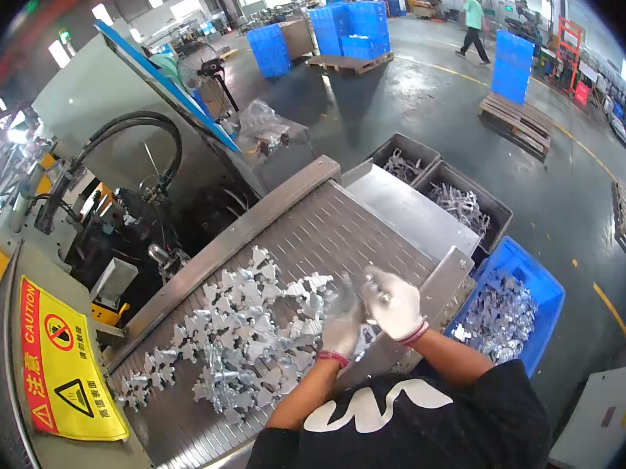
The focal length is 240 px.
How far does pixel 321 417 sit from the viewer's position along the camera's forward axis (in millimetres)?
292

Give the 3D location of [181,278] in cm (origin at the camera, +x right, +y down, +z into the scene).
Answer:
(-45.1, 14.8, 72.7)

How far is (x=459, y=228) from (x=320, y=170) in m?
0.68

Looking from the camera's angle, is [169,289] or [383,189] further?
[383,189]

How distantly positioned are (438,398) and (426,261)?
472 mm

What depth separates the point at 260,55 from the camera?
124.83 inches

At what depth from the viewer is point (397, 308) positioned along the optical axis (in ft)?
1.27

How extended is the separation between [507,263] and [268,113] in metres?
1.57

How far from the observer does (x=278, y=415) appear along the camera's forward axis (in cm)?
34.3

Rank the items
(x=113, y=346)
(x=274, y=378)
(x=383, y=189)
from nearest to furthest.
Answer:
1. (x=274, y=378)
2. (x=113, y=346)
3. (x=383, y=189)

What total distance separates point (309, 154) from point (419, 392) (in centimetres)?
135.2

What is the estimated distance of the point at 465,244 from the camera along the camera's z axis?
86.3cm

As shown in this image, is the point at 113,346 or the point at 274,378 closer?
the point at 274,378

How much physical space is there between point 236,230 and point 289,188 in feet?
0.80

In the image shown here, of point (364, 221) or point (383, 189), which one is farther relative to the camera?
point (383, 189)

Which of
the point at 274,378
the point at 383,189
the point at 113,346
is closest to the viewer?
the point at 274,378

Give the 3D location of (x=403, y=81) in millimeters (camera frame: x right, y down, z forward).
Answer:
(1352, -2331, 2896)

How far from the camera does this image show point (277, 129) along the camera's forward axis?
1.35m

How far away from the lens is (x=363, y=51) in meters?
3.14

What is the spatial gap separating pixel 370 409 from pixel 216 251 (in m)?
0.67

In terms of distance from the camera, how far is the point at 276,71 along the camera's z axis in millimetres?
3318

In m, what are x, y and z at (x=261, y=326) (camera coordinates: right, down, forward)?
(-0.142, 0.250, 0.611)

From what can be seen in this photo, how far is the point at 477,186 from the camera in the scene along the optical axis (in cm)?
107.4
